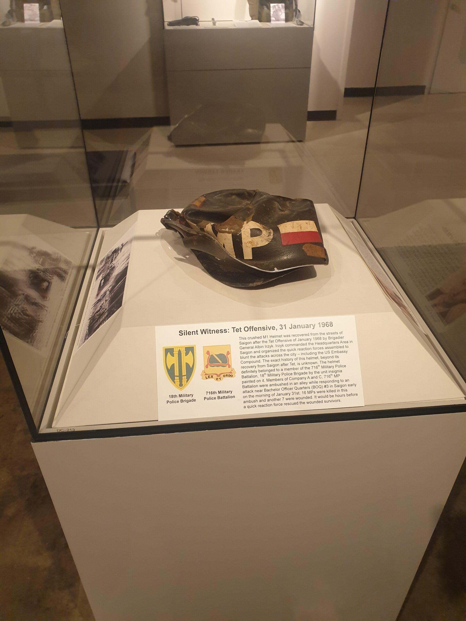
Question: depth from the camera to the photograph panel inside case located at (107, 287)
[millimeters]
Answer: 1015mm

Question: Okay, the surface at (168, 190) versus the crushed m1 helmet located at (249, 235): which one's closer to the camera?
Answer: The crushed m1 helmet located at (249, 235)

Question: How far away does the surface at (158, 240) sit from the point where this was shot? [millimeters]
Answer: 1090mm

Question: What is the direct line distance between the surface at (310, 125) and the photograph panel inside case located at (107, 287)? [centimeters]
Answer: 51cm

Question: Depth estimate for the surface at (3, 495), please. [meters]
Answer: 1.34m

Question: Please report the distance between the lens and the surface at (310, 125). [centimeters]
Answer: 116cm

